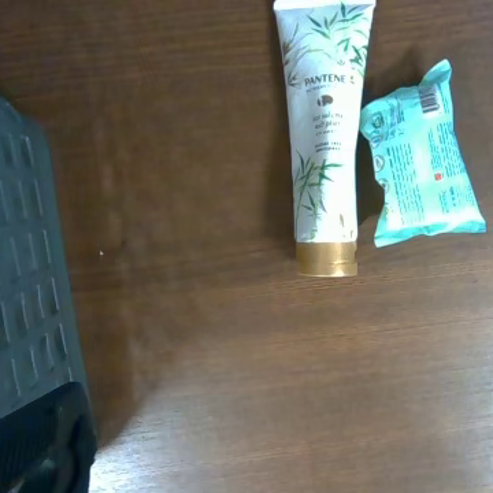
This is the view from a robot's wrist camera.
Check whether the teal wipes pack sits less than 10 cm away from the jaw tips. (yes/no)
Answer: No.
